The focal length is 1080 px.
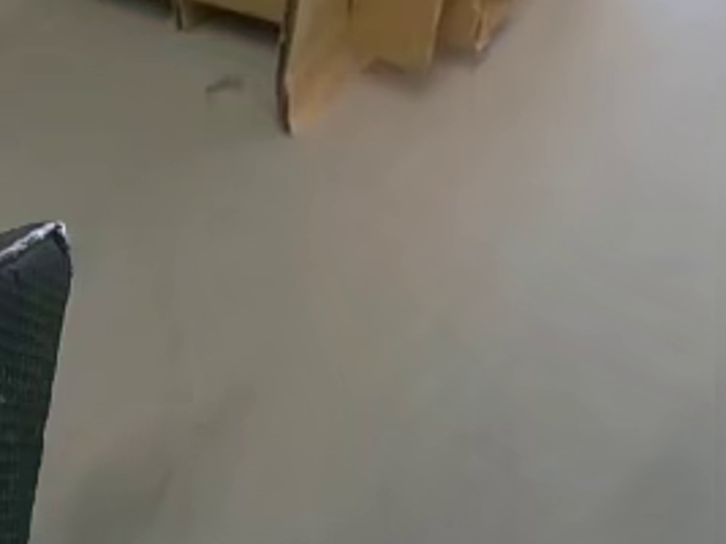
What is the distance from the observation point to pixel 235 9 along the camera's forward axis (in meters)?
0.248

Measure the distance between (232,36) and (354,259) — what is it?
0.086 metres

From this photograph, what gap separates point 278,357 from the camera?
174mm

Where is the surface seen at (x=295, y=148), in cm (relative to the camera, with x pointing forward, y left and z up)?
(22.0, 1.4, 2.6)

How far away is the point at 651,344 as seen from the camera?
18.0 cm

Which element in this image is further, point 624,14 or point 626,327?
point 624,14

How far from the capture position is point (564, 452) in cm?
16.2

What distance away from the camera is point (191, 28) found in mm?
256

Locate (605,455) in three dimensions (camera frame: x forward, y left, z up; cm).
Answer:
(16.1, -3.6, -2.7)

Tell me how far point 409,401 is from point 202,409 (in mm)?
32

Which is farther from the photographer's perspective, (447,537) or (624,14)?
(624,14)

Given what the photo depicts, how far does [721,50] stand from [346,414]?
0.154 m

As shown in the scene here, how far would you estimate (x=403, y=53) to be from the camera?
230 millimetres

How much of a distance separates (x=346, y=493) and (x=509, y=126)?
10.3 centimetres

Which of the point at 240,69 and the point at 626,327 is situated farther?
the point at 240,69

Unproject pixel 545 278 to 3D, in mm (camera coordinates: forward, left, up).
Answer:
(192, -32, -1)

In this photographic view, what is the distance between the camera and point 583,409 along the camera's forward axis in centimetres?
16.8

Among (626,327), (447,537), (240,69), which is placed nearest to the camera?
(447,537)

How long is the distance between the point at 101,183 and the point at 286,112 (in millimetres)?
41

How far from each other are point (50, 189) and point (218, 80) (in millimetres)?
52

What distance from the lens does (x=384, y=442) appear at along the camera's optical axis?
16.2 centimetres

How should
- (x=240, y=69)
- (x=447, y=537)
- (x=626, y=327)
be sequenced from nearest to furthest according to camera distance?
(x=447, y=537) < (x=626, y=327) < (x=240, y=69)

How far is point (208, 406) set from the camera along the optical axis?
16.6 cm
